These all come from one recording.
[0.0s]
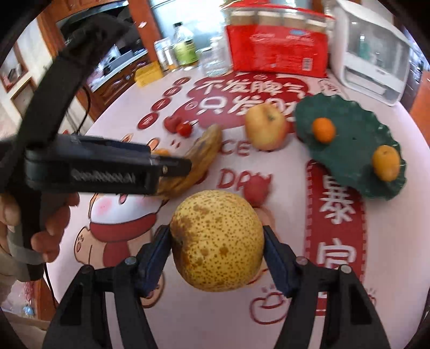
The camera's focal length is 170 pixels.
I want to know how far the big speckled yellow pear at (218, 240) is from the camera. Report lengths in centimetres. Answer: 8.2 cm
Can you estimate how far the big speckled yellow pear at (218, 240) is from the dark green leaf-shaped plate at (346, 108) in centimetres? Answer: 36.4 cm
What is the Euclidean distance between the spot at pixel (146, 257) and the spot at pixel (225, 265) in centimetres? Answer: 4.3 cm
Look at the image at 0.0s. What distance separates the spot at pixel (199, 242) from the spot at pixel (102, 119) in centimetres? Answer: 57.8 cm
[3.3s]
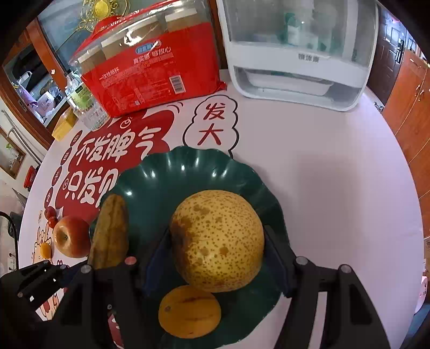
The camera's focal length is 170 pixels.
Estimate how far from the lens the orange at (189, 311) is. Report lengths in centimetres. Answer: 9.5 cm
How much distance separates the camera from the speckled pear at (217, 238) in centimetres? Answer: 8.3 cm
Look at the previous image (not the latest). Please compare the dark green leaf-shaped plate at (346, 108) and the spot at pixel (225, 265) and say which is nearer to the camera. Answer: the spot at pixel (225, 265)
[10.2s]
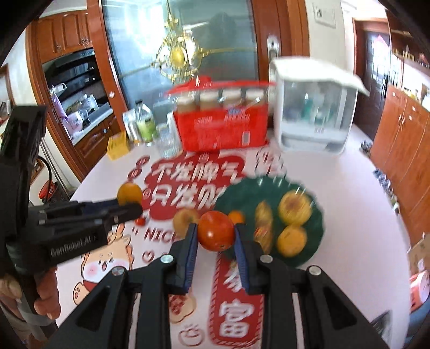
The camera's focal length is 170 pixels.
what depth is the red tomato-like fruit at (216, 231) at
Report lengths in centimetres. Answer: 11.0 cm
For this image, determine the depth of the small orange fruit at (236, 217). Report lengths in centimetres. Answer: 31.3 cm
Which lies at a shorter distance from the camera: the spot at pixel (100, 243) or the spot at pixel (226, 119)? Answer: the spot at pixel (100, 243)
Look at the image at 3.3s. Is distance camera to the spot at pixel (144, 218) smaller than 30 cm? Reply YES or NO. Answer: YES
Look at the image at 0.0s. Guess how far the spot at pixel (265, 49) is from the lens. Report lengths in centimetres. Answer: 30.5 cm
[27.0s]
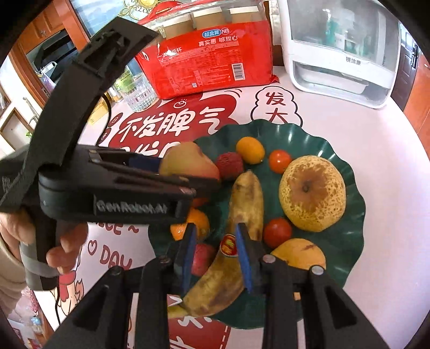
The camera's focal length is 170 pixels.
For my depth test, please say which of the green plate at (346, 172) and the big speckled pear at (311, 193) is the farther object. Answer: the green plate
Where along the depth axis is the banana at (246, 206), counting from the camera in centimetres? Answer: 14.2 cm
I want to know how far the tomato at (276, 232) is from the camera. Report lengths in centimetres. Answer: 13.5 cm
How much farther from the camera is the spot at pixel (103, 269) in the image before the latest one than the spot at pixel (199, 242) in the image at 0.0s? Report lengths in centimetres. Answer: 20.3 cm
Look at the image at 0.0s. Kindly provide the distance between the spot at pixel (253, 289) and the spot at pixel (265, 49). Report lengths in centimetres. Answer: 49.8 cm
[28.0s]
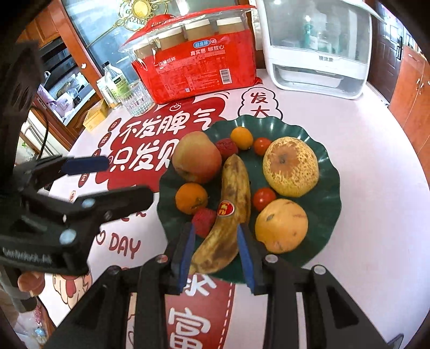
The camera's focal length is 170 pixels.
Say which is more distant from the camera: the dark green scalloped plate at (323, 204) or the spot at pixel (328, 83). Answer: the spot at pixel (328, 83)
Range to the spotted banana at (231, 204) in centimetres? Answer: 16.9 cm
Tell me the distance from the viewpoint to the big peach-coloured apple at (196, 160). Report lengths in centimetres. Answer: 18.8 cm
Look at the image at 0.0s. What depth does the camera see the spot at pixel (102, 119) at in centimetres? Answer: 43.5 cm
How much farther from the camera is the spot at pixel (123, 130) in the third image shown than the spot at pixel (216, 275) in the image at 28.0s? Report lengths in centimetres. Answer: 56.2 cm
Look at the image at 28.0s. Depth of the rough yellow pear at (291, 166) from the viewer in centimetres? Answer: 15.6 cm
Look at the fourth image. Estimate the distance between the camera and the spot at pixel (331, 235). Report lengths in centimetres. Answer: 12.8 cm
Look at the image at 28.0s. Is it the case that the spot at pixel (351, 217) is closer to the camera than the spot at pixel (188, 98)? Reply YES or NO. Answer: YES
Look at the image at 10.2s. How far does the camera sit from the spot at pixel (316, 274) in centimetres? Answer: 6.1 cm
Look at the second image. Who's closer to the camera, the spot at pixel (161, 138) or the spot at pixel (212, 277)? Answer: the spot at pixel (212, 277)
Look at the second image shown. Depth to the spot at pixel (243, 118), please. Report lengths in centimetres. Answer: 25.0 cm
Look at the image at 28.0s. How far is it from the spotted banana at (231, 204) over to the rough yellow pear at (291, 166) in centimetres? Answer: 7.5 cm
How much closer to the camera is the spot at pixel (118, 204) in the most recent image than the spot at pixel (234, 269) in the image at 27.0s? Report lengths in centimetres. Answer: 3.5 cm
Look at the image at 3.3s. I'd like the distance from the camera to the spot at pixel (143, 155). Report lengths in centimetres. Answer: 25.0 cm
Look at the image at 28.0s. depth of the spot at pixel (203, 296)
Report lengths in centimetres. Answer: 16.2 cm
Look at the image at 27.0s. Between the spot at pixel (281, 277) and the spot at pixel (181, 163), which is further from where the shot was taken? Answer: the spot at pixel (181, 163)
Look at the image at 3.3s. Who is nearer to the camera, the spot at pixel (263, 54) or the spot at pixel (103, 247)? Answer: the spot at pixel (103, 247)
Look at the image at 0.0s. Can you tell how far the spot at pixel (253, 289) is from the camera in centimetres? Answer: 14.3 cm
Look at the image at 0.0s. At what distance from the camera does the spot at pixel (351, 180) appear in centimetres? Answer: 15.4 cm
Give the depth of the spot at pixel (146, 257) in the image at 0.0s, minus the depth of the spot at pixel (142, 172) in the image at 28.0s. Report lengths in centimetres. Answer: -20.8 cm
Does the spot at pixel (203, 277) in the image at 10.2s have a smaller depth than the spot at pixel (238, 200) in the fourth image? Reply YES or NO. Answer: NO
